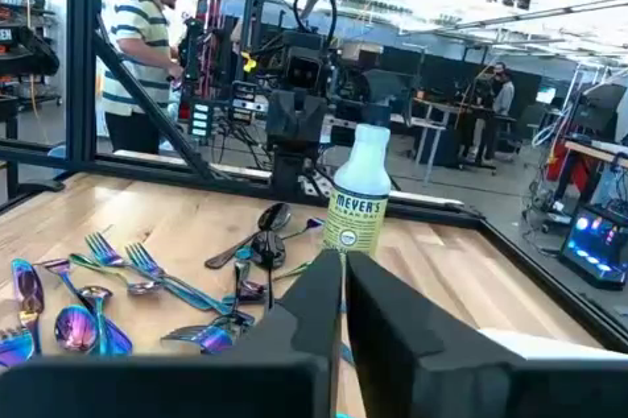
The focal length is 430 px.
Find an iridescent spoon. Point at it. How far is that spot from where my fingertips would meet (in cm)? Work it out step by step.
Where the fingertips would meet: pixel (346, 269), depth ≈ 10.9 cm
Iridescent spoon: pixel (75, 327), depth ≈ 34.3 cm
Ahead = object depth − fingertip depth = 34.3 − 10.9 = 23.4 cm
Right of the fingertips ≈ -19.4 cm
Down from the fingertips ≈ 8.7 cm
Total distance = √(ahead² + right² + down²) = √(23.4² + (-19.4)² + 8.7²) = 31.6 cm
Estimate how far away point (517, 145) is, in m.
5.16
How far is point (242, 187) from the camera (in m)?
0.76
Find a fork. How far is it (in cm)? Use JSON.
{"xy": [11, 340], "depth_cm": 32.1}
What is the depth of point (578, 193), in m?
4.23
